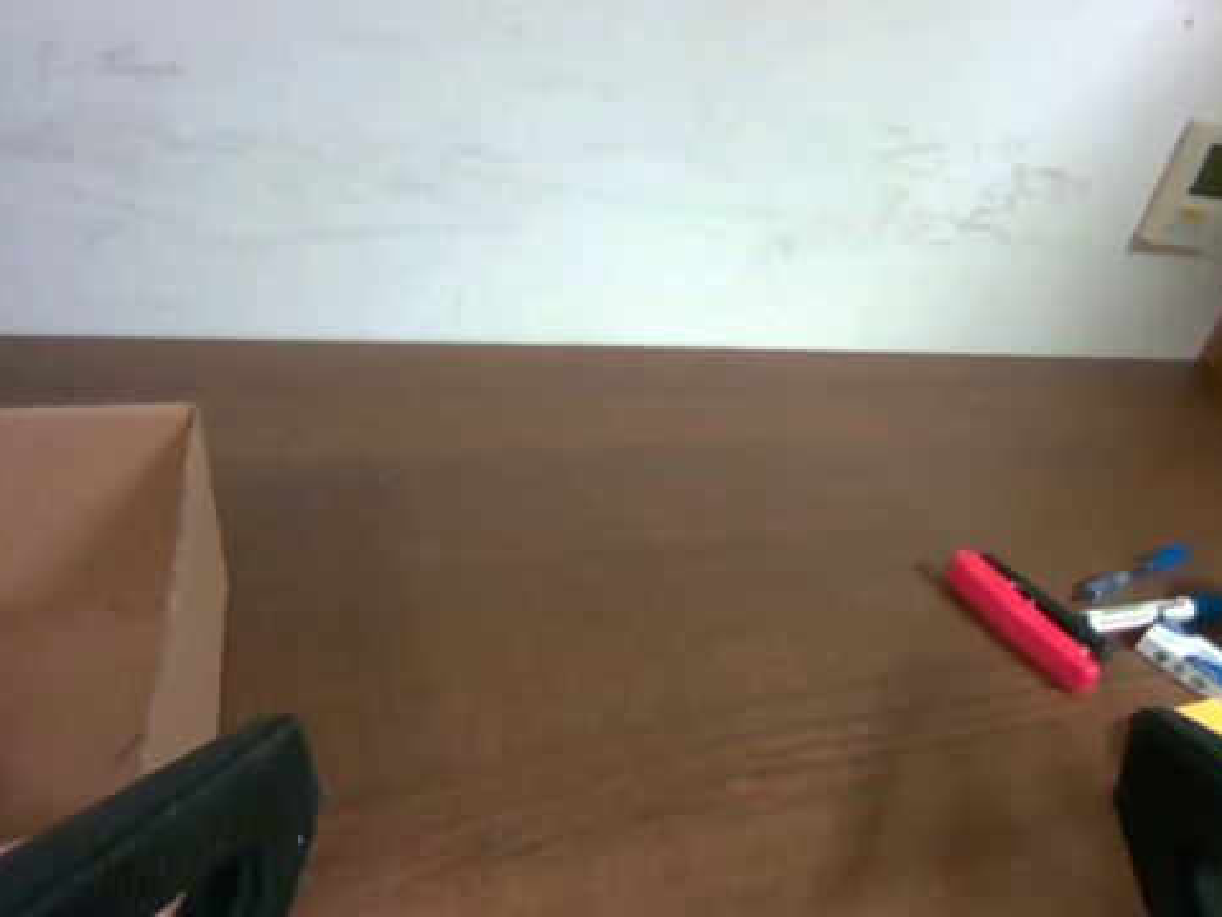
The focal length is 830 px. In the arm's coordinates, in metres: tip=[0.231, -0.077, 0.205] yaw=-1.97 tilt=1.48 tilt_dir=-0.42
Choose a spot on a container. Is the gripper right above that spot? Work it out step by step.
Container: at (64, 587)
Going straight down, the gripper lands: below the image
Gap right in the image ≈ -0.238 m
Gap up in the image ≈ 0.198 m
Image right, in the arm's axes = (cos(yaw), sin(yaw)) = (cos(-1.97), sin(-1.97)) = (-0.389, -0.921)
Image up, in the arm's axes = (-sin(yaw), cos(yaw)) = (0.921, -0.389)
Move = gap right × image right + gap up × image up = -0.238 × (-0.389, -0.921) + 0.198 × (0.921, -0.389) = (0.275, 0.142) m
Goal = tip + move = (0.231, -0.077) + (0.275, 0.142) = (0.506, 0.065) m
Distance to move = √(0.275² + 0.142²) = 0.309 m
Lined up (within 0.02 m)? 0.309 ≥ 0.02, so no
